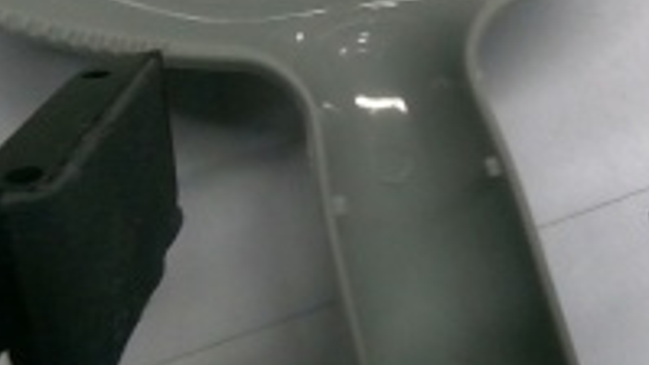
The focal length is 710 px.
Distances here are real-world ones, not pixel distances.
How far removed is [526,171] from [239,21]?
0.059 meters

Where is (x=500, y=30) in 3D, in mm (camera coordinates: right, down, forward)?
(34, -29, 133)

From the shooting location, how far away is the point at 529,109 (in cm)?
13.2

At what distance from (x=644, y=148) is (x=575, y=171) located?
0.050 feet

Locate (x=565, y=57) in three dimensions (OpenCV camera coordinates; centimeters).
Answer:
(4.7, -2.4, 13.4)

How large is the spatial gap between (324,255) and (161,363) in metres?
0.032

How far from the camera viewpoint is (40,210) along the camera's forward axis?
0.233ft

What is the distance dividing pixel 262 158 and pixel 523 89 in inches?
2.01

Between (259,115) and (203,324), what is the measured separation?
0.122 feet

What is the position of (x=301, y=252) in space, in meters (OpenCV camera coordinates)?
(-0.004, 0.012, 0.124)

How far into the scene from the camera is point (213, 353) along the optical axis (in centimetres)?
11.9

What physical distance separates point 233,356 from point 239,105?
0.043m

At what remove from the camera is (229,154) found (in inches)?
4.96

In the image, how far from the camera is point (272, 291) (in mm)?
122

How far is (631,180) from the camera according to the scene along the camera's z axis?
13.1 centimetres

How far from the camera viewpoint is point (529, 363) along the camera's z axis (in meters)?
0.089

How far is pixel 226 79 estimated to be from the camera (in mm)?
121

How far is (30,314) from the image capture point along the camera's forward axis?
7.4 centimetres
